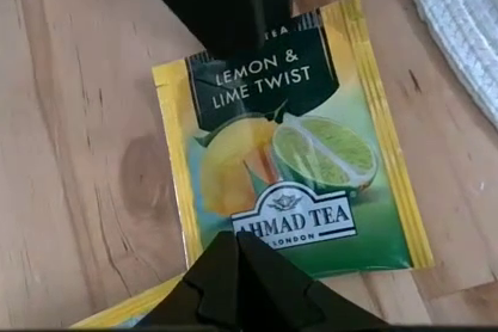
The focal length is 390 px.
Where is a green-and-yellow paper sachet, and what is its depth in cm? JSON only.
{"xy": [288, 166], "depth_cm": 11.1}
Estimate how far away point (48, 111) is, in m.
0.143
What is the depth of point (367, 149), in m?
0.107
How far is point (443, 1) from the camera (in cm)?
11.1
